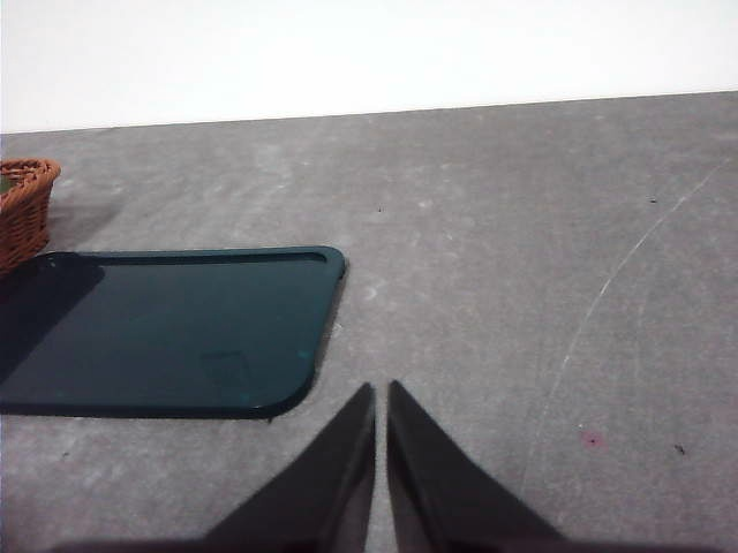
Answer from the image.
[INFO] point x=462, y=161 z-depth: 535 mm
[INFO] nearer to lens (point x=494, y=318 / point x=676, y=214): point x=494, y=318
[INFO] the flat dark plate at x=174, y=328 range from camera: 337 mm
